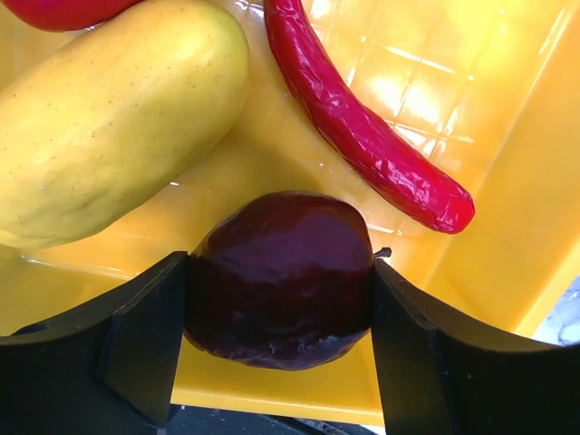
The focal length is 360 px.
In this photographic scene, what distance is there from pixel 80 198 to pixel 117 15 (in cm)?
5.5

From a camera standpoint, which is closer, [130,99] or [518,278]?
[130,99]

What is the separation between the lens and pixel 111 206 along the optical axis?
11.3 centimetres

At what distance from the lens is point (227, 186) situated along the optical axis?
0.171 meters

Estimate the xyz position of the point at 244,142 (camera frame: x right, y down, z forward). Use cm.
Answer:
(-2.2, -3.6, 16.3)

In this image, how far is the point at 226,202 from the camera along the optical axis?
0.574 ft

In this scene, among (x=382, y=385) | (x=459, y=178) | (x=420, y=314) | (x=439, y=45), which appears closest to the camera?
(x=420, y=314)

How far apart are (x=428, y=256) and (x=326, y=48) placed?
4.82 inches

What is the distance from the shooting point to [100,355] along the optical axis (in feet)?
0.246

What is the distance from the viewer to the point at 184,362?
0.158m

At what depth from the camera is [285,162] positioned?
169 mm

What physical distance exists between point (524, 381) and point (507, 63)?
15.8 cm

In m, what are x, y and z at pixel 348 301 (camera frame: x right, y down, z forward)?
(0.019, 0.027, 0.121)

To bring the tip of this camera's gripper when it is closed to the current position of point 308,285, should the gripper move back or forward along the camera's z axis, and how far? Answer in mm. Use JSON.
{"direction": "back", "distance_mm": 33}

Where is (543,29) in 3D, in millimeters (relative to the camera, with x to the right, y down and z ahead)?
(109, -84, 153)

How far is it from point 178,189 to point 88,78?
0.076 meters

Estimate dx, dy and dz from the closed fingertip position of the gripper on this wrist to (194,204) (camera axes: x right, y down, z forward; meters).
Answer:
(-0.042, -0.027, 0.025)

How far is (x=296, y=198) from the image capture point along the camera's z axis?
129 millimetres

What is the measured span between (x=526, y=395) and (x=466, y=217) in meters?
0.122

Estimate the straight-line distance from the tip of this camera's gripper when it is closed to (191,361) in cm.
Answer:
6.0

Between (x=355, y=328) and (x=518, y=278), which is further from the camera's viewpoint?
(x=518, y=278)

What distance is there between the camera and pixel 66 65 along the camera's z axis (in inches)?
3.92

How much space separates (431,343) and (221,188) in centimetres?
12.3

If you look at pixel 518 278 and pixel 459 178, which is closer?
pixel 518 278

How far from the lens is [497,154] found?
17.5cm

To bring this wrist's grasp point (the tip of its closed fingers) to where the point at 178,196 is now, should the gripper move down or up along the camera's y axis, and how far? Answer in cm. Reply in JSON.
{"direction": "up", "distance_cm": 3.1}

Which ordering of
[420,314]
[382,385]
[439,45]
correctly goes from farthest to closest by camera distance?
1. [439,45]
2. [382,385]
3. [420,314]
